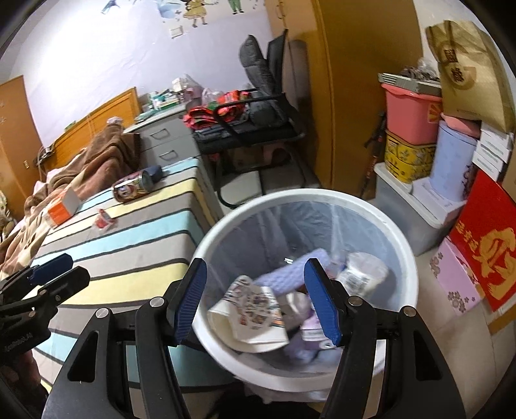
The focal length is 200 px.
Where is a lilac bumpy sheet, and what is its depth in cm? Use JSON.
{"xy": [289, 277], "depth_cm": 22.3}
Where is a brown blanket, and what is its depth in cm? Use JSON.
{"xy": [97, 157], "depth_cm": 77.0}
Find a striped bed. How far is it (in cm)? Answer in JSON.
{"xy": [129, 258], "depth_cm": 24.6}
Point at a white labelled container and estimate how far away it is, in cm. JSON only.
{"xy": [361, 274], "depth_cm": 13.8}
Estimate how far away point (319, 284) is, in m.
0.089
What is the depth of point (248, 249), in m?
0.277
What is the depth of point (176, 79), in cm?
103.6
